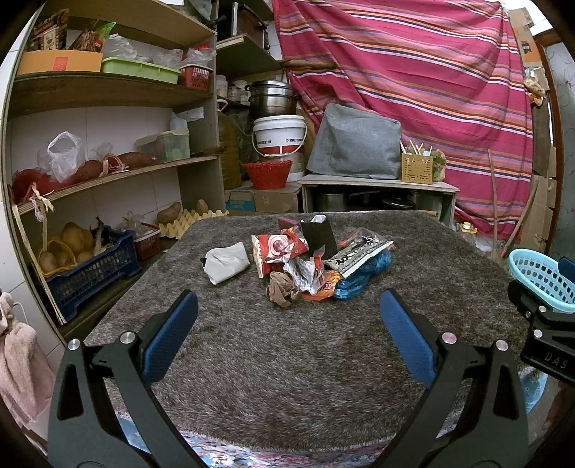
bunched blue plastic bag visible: Yes.
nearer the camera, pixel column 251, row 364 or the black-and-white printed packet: Pixel column 251, row 364.
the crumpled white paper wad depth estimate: 38.0cm.
